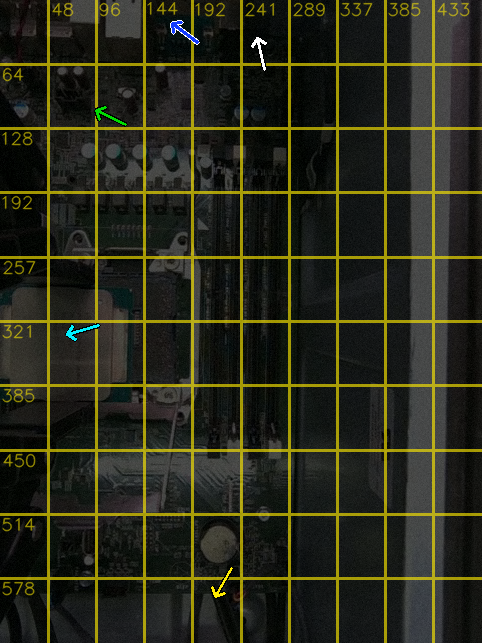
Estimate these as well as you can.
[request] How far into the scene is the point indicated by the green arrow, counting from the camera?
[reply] The point indicated by the green arrow is at a depth of 0.214 m.
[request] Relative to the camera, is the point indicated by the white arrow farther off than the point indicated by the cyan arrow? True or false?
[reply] True.
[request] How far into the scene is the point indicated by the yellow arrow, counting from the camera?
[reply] The depth of the point indicated by the yellow arrow is 0.226 m.
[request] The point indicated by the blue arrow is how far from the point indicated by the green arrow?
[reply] The direct distance between the point indicated by the green arrow and the point indicated by the blue arrow works out to 0.059 m.
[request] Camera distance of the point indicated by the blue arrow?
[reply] The point indicated by the blue arrow sits 0.205 m from the camera.
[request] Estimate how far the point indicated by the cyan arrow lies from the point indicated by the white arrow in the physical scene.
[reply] Going straight from the point indicated by the white arrow to the point indicated by the cyan arrow covers 0.183 m.
